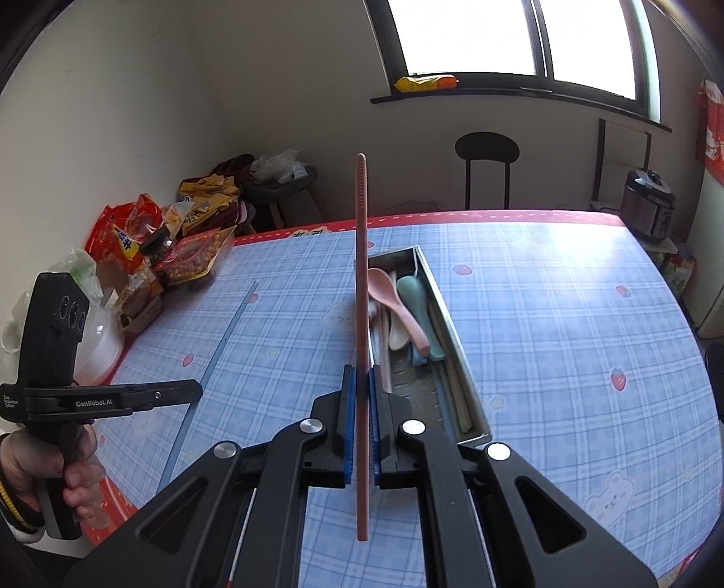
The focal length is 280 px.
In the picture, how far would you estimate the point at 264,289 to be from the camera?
1.581ft

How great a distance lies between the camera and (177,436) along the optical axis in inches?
11.73

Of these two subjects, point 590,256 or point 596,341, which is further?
point 590,256

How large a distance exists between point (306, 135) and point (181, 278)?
924mm

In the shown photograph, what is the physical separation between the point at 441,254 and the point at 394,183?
0.886 meters

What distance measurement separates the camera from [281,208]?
129.4 cm

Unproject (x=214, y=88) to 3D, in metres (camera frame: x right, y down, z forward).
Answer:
(-0.719, -1.046, 0.929)

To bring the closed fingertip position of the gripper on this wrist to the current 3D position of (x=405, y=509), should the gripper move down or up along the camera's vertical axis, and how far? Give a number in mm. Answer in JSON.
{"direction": "down", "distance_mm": 153}

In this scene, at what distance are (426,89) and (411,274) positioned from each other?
3.067 ft

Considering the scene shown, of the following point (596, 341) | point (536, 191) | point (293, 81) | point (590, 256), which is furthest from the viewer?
point (536, 191)

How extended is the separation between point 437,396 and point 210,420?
291mm

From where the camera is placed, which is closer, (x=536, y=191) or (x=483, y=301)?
(x=483, y=301)

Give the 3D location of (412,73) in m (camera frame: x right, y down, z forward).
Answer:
(0.228, -0.997, 0.905)

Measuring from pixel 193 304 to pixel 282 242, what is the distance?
0.241m

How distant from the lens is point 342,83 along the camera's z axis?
0.903 metres

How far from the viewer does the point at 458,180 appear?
1119 millimetres

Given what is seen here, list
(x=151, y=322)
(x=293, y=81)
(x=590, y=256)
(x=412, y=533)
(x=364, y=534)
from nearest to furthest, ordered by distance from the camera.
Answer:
(x=364, y=534) < (x=412, y=533) < (x=590, y=256) < (x=151, y=322) < (x=293, y=81)

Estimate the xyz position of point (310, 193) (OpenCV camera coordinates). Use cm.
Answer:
(-23.4, -51.0, 123.8)

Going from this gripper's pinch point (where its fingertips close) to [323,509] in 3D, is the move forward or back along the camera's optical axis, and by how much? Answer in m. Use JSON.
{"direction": "forward", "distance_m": 0.083}

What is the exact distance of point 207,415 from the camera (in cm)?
31.7

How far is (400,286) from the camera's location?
0.368 m

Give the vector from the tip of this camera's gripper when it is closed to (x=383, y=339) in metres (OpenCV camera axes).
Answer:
(0.026, 0.010, 0.198)

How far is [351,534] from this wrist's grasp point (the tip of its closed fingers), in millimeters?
189

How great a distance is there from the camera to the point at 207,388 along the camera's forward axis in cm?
35.2

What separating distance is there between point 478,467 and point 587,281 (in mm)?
403

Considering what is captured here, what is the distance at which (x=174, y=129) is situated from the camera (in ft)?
2.712

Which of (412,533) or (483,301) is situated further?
(483,301)
